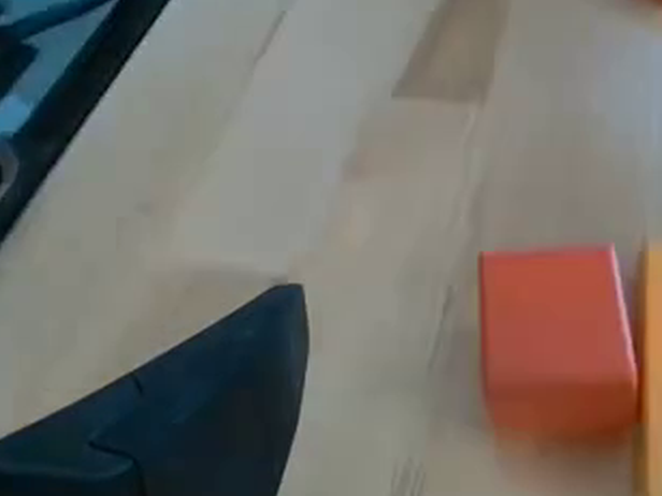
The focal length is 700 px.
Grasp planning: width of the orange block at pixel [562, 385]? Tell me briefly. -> I'd put it at 0.028m.
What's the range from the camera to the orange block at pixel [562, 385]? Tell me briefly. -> 0.132m, roughly.
